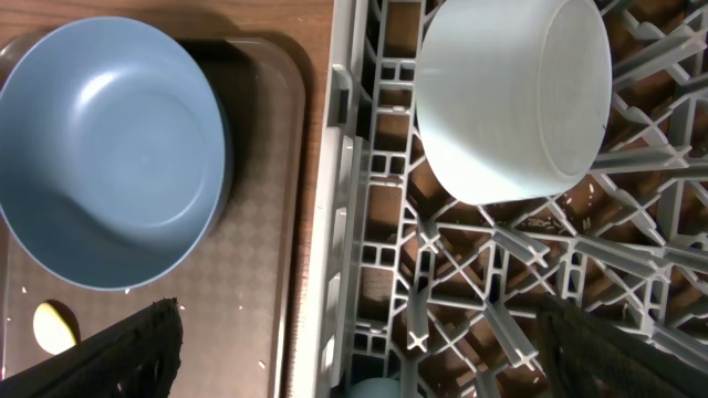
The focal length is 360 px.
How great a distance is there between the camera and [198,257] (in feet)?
1.00

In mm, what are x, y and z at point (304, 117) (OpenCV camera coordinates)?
(-36, -63, 286)

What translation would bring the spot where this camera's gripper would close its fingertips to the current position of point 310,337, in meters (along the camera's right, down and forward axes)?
(-0.021, 0.038, 0.092)

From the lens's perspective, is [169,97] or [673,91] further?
[169,97]

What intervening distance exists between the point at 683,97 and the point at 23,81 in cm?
45.7

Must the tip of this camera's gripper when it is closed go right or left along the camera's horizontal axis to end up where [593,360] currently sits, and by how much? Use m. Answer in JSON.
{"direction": "right", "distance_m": 0.047}

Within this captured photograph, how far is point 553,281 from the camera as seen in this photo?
24.4cm

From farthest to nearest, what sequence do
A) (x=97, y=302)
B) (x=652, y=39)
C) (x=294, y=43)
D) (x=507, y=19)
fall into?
1. (x=97, y=302)
2. (x=294, y=43)
3. (x=652, y=39)
4. (x=507, y=19)

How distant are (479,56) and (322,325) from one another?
15.1 centimetres

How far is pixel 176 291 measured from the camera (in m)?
0.31

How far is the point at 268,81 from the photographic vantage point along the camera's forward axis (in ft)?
0.95

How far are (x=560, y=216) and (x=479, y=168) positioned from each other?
0.362 ft

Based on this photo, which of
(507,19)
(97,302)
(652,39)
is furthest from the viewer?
(97,302)

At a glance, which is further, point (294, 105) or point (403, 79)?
point (294, 105)

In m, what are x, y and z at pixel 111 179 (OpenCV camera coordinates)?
(-0.211, -0.016, 0.314)

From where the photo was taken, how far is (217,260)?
0.30m

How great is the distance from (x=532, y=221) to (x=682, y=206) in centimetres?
8.8

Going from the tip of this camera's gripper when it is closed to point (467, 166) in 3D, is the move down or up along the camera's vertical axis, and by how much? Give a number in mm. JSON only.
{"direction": "up", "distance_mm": 49}

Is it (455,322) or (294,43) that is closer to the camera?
(455,322)

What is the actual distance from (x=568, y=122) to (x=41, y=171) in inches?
15.36

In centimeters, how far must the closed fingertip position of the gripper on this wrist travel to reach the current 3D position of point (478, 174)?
10.6

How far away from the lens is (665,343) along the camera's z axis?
225 mm

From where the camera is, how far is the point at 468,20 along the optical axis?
0.16 metres

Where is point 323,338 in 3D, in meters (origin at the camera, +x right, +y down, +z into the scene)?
(-0.015, 0.076, 0.193)

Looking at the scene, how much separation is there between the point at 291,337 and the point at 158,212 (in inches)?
6.12

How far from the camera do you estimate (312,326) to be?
18.6cm

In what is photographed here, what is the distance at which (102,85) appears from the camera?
300 mm
